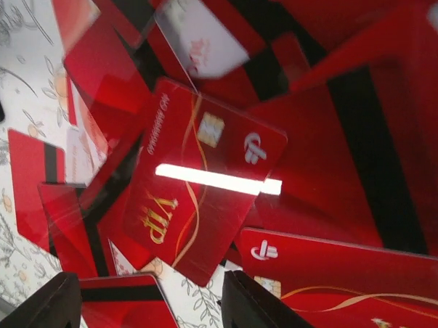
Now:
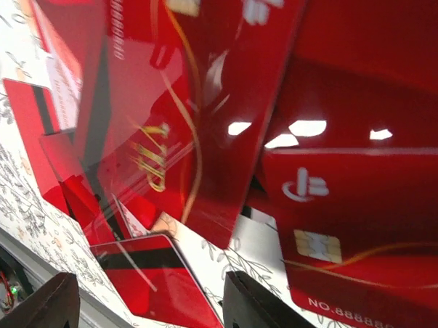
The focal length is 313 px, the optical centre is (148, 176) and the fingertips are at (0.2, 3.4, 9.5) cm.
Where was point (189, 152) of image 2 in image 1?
[190, 221]
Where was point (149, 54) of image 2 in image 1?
[174, 157]
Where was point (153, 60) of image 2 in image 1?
[177, 162]
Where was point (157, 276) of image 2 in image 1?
[134, 308]
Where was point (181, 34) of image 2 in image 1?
[202, 154]
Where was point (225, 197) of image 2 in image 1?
[210, 252]
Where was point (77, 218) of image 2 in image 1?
[58, 254]
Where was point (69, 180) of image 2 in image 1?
[62, 223]
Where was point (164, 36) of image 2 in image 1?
[189, 151]
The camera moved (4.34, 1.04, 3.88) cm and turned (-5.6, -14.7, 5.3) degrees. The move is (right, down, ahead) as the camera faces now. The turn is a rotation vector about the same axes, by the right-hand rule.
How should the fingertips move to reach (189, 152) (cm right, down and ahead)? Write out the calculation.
Same point in image 1: (190, 221)
Lens distortion: small
With the camera's turn undone = (190, 221) rotated by (5.6, 14.7, -5.3) degrees = (279, 184)
Parallax in x = 279 - 189 = 90 px
Pixels from centre = 279 - 148 = 131 px
Depth = (focal length × move right - pixels from centre × move ahead) / parallax = (313 × 4.34 - 131 × 3.88) / 90 = (1358.42 - 508.28) / 90 = 850.14 / 90 = 9.4 cm
Right of the camera = (x - centre x) × depth / focal length = (189 - 148) × 9.4 / 313 = 1.2 cm
Down from the camera = (y - centre y) × depth / focal length = (152 - 176) × 9.4 / 313 = -0.7 cm
From the fingertips = (right, down, depth) - fingertips = (1.2, -0.7, 9.4) - (0.2, 3.4, 9.5) = (1.0, -4.1, -0.1) cm
If I closed now, would that point be between the fingertips? no
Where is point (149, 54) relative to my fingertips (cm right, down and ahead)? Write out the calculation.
Same point in image 1: (174, 157)
Lens distortion: small
With the camera's turn undone = (174, 157) rotated by (5.6, 14.7, -5.3) degrees = (256, 118)
Parallax in x = 256 - 149 = 107 px
Pixels from centre = 256 - 148 = 108 px
Depth = (focal length × move right - pixels from centre × move ahead) / parallax = (313 × 4.34 - 108 × 3.88) / 107 = (1358.42 - 419.04) / 107 = 939.38 / 107 = 8.8 cm
Right of the camera = (x - centre x) × depth / focal length = (149 - 148) × 8.8 / 313 = 0.0 cm
Down from the camera = (y - centre y) × depth / focal length = (54 - 176) × 8.8 / 313 = -3.4 cm
From the fingertips = (right, down, depth) - fingertips = (0.0, -3.4, 8.8) - (0.2, 3.4, 9.5) = (-0.2, -6.8, -0.7) cm
If I closed now, would that point be between the fingertips? no
